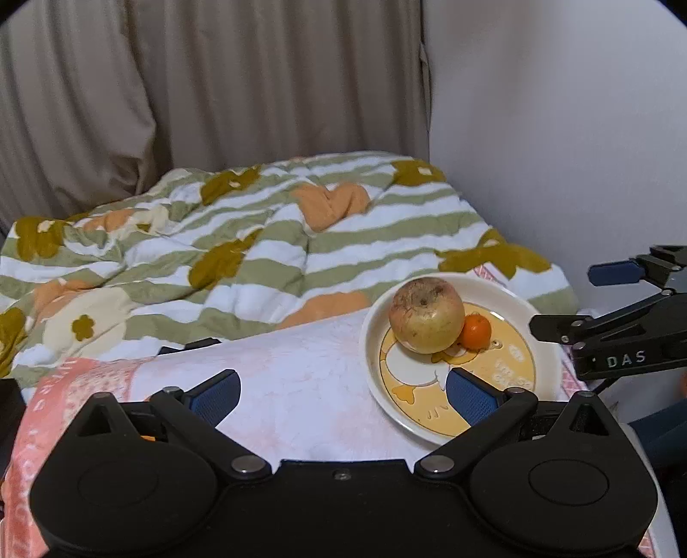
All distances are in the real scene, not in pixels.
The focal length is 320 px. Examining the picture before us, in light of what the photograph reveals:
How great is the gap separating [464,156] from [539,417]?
1143 millimetres

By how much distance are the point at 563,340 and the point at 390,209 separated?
73.2cm

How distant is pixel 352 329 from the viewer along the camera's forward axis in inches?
13.65

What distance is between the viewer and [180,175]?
3.498 feet

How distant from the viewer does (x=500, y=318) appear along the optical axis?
0.329 meters

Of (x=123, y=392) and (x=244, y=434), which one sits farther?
(x=123, y=392)

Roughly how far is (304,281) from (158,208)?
0.625 meters

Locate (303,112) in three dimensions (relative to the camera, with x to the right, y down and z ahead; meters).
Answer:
(-0.164, -0.762, 1.146)

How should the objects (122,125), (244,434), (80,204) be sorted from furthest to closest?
1. (80,204)
2. (122,125)
3. (244,434)

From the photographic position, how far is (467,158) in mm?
1006

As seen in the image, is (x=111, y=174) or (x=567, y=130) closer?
(x=567, y=130)

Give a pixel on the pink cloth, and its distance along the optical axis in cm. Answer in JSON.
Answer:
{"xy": [301, 378], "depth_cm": 30.1}

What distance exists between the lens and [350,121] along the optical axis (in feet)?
4.030

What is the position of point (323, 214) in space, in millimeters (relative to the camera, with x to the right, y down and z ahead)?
(-53, -220, 811)

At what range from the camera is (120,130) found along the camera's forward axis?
2.778ft

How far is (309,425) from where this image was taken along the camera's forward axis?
0.266 metres

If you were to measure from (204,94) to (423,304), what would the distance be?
4.042 feet

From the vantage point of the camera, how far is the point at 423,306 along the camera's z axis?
275 mm
